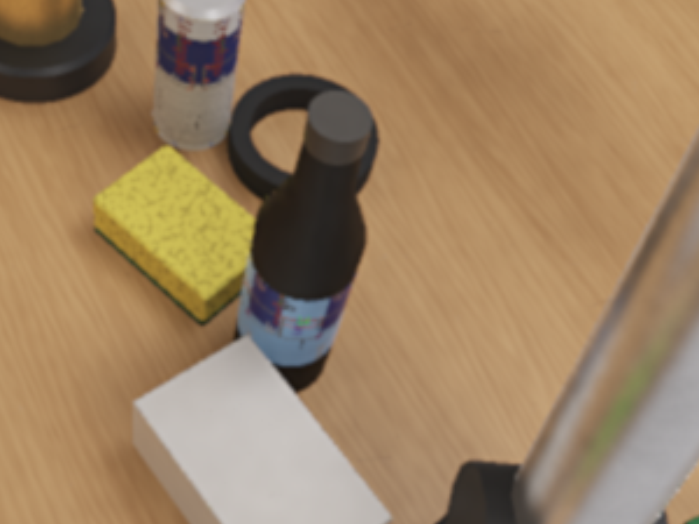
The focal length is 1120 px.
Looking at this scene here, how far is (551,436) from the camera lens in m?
0.476

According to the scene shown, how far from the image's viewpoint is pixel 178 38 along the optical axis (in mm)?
678

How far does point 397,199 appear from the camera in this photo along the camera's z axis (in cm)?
78.0

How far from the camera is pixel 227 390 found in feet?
2.020

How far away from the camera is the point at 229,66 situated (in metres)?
0.711

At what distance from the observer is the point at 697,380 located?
40.2cm

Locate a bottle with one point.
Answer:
(308,245)
